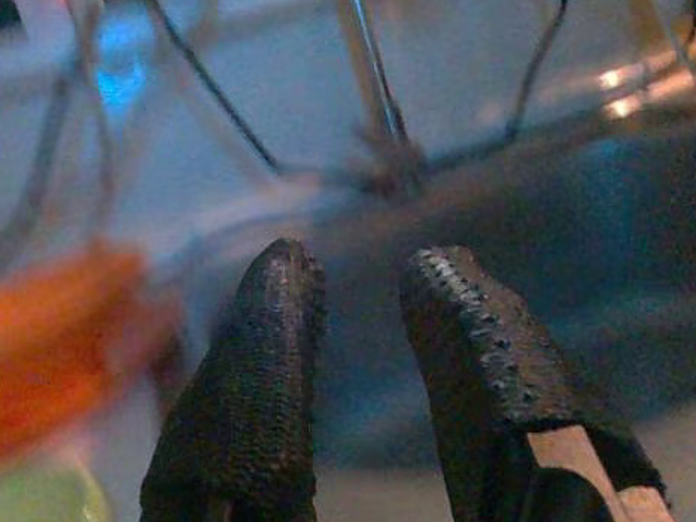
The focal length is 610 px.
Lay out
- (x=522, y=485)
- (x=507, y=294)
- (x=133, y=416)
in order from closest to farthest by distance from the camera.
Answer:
1. (x=522, y=485)
2. (x=507, y=294)
3. (x=133, y=416)

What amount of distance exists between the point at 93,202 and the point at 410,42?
1.095ft

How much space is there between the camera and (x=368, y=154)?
579 millimetres

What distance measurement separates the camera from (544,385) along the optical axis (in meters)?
0.067

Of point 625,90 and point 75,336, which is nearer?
point 75,336

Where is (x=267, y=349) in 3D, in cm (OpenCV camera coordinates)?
(-1.0, 1.0, 7.1)

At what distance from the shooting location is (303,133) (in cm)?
55.9

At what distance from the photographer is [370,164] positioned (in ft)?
1.879

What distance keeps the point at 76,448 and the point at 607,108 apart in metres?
0.618

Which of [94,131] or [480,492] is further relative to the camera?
[94,131]

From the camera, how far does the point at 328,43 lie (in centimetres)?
54.2

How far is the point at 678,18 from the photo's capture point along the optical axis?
22.69 inches

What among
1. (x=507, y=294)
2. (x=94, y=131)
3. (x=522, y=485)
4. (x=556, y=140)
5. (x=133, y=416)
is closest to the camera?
(x=522, y=485)

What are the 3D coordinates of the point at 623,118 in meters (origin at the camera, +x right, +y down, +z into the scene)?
(0.271, -0.141, 0.599)

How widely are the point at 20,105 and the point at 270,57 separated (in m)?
0.212

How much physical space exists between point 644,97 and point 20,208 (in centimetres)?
62.7

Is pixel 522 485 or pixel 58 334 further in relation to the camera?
pixel 58 334

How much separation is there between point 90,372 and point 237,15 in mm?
335

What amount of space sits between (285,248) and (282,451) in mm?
39

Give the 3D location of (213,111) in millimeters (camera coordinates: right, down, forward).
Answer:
(-120, -133, 525)

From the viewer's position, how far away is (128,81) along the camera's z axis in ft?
1.610

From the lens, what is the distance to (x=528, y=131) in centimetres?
63.7

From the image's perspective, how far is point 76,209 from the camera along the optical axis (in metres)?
0.499
